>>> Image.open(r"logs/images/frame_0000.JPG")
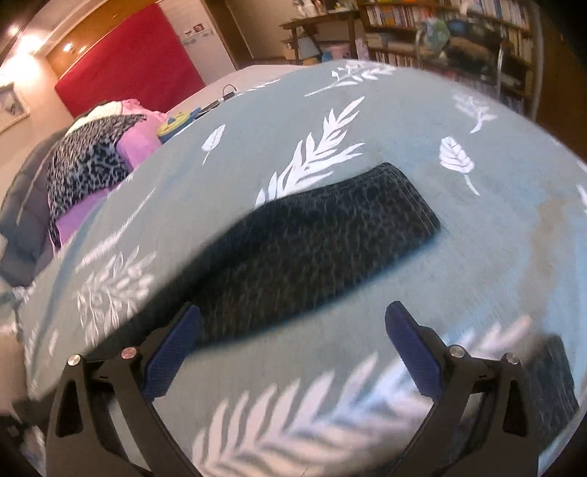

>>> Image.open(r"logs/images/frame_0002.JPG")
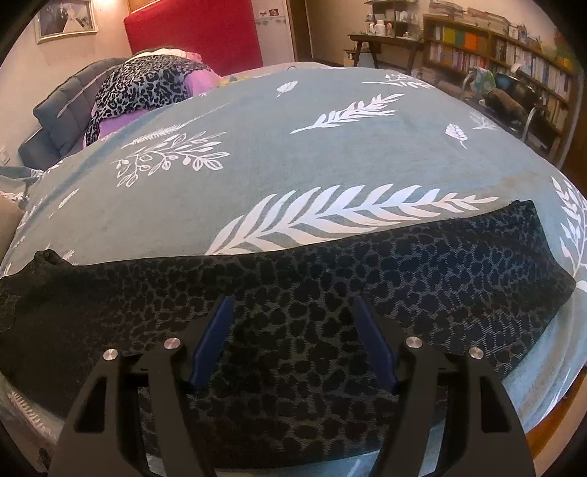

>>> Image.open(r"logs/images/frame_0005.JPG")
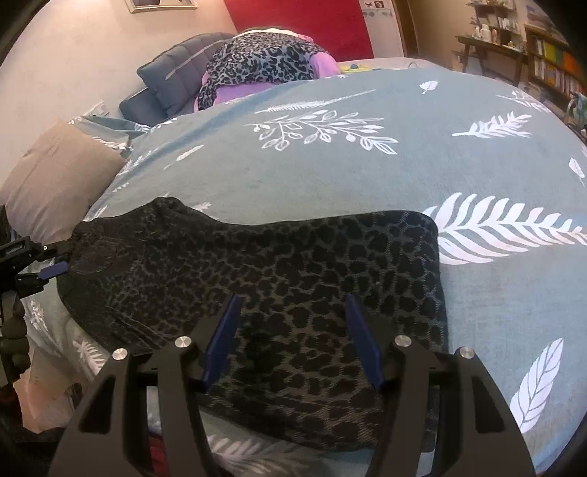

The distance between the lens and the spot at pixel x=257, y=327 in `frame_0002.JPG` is 12.3 centimetres.
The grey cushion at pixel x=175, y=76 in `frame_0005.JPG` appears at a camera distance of 100.8 centimetres.
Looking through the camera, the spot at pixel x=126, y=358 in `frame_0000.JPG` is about 5.8 centimetres away.
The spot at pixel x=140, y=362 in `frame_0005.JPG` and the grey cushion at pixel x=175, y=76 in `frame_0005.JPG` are 157.4 centimetres apart.
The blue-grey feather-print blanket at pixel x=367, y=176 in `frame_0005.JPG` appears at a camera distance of 25.0 centimetres.
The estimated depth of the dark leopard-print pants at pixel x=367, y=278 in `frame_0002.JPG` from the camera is 13.2 centimetres.
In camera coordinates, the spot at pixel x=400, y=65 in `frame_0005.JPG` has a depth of 134.3 centimetres.
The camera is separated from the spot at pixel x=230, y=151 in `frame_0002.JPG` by 31.4 centimetres.
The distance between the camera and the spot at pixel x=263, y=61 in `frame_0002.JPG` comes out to 262.8 centimetres.
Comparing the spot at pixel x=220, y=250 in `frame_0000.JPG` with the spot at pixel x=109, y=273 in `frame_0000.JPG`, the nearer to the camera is the spot at pixel x=220, y=250 in `frame_0000.JPG`.
